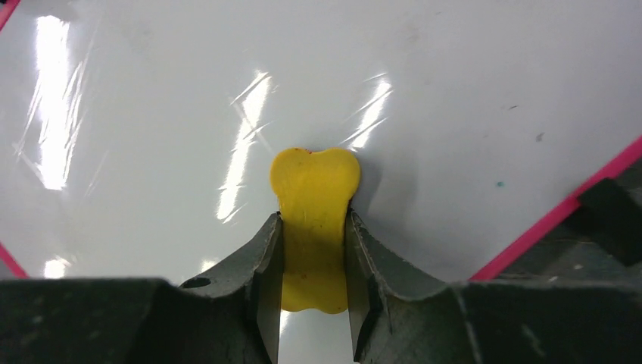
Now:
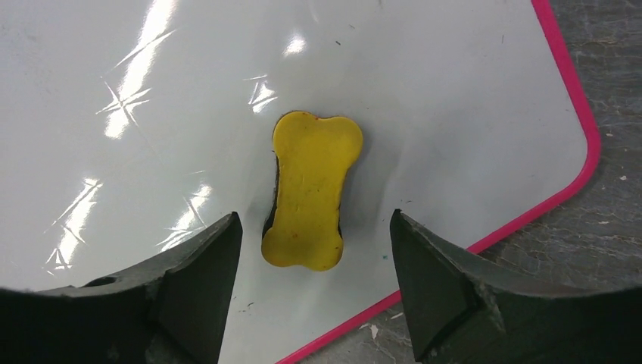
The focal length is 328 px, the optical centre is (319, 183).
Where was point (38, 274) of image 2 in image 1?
[144, 255]
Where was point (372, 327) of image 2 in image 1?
hidden
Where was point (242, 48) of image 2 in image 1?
out of view
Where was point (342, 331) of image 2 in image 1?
hidden
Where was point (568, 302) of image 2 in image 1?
on the gripper
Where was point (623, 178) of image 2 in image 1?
out of view
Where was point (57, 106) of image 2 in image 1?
[160, 86]
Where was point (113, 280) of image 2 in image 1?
on the gripper
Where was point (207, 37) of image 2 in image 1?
out of view
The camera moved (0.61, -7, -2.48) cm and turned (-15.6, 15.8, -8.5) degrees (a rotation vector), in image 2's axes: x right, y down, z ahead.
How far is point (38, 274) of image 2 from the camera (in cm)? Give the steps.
In image 1: (144, 255)
Lens distortion: small
Without the rotation = (144, 255) rotated by (15.6, -15.8, 8.5) degrees = (3, 130)
Disparity in y = 130 - 274 = -144 px
Pixels from centre = 130 - 183 = -53 px
Depth = (focal length * move down - pixels from centre * move ahead) / disparity = (328 * (-7) - (-53) * (-2.48)) / (-144) = (-2296 - 131.44) / (-144) = -2427.44 / (-144) = 16.9 cm
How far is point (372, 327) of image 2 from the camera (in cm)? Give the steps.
In image 1: hidden, so can't triangulate
Depth ~ 20.5 cm
